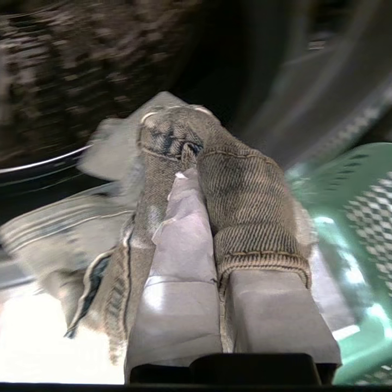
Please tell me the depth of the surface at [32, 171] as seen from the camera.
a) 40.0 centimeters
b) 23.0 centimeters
a) 40.0 centimeters

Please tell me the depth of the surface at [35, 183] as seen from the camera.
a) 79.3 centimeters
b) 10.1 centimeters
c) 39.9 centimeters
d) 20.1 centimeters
c) 39.9 centimeters

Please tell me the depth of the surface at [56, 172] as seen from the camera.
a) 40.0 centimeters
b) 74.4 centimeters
a) 40.0 centimeters

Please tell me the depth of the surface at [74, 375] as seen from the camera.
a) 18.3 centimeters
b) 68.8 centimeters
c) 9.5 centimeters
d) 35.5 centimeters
b) 68.8 centimeters

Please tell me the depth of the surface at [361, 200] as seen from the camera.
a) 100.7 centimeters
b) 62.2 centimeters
b) 62.2 centimeters

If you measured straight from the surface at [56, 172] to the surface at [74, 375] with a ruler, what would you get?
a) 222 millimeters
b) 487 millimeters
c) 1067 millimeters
b) 487 millimeters

